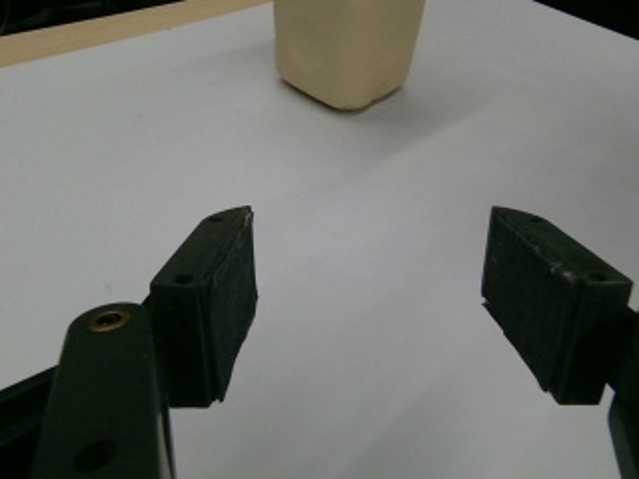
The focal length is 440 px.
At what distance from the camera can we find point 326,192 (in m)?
0.253

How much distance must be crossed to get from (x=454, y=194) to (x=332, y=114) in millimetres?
107

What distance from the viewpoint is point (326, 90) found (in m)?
0.298

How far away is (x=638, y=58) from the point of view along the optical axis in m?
0.414

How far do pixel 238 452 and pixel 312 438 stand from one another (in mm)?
27

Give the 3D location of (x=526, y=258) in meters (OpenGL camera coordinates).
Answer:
(0.044, -0.004, -0.089)

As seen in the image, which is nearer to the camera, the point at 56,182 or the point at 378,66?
the point at 56,182

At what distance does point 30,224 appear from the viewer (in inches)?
8.82

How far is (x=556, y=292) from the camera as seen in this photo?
79 mm

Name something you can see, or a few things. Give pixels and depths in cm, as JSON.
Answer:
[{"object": "cup", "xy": [350, 50], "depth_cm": 26.9}]

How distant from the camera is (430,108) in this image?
0.322 metres

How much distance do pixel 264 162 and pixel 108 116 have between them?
4.39 inches

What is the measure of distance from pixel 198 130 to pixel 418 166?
14.4cm

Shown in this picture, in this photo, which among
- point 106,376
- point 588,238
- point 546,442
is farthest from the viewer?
point 588,238

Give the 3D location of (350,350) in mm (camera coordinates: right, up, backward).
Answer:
(14, -48, -186)

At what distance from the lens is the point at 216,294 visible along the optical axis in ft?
0.254

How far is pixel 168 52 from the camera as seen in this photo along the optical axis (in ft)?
1.157

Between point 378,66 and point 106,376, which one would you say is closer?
point 106,376
